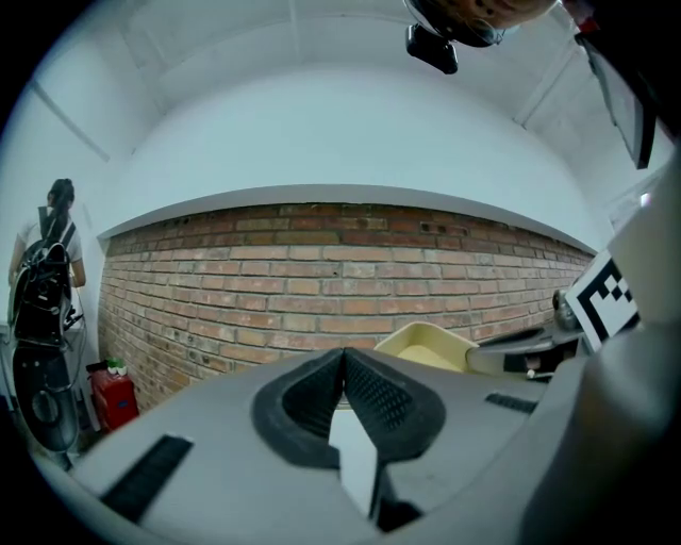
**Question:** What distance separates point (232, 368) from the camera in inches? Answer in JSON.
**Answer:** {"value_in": 17.2}

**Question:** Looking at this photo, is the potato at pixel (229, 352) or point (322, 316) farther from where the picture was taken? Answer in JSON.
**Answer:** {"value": null}

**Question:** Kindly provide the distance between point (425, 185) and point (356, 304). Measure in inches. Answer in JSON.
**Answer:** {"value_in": 17.0}

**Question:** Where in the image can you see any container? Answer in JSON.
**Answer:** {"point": [426, 344]}

